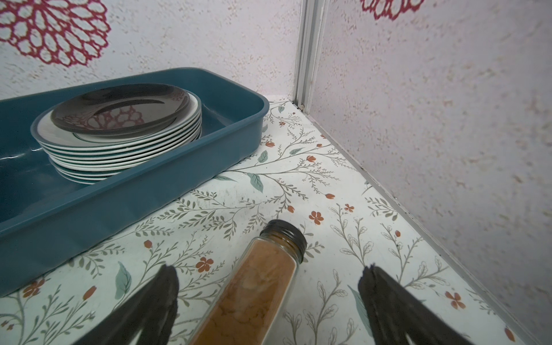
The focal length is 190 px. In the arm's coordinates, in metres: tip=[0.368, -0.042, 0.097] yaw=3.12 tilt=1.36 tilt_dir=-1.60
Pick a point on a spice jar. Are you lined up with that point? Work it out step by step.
Spice jar: pixel (262, 287)
Going straight down, the gripper lands at: (270, 312)
Offset right in the image ≈ -0.006 m
Offset up in the image ≈ 0.014 m
Image right, in the arm's axes = (cos(yaw), sin(yaw)) = (cos(3.12), sin(3.12)) = (-1.000, 0.022)
Image up, in the arm's axes = (-sin(yaw), cos(yaw)) = (-0.022, -1.000)
Move = offset right * image right + offset up * image up = -0.006 * (-1.000, 0.022) + 0.014 * (-0.022, -1.000) = (0.006, -0.014) m
New position = tip + move = (0.368, -0.042) + (0.006, -0.014) = (0.374, -0.056) m
Length of the move = sqrt(0.006^2 + (-0.014)^2) = 0.015 m
Lined up (within 0.02 m)? 0.015 < 0.02, so yes
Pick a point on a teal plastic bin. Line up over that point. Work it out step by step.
Teal plastic bin: pixel (119, 203)
Going straight down, the gripper lands at: (270, 312)
Offset right in the image ≈ -0.136 m
Offset up in the image ≈ 0.075 m
Image right, in the arm's axes = (cos(yaw), sin(yaw)) = (cos(3.12), sin(3.12)) = (-1.000, 0.022)
Image up, in the arm's axes = (-sin(yaw), cos(yaw)) = (-0.022, -1.000)
Move = offset right * image right + offset up * image up = -0.136 * (-1.000, 0.022) + 0.075 * (-0.022, -1.000) = (0.134, -0.078) m
New position = tip + move = (0.368, -0.042) + (0.134, -0.078) = (0.502, -0.120) m
Length of the move = sqrt(0.134^2 + (-0.078)^2) = 0.155 m
Already lined up (within 0.02 m)? 0.155 >= 0.02, so no
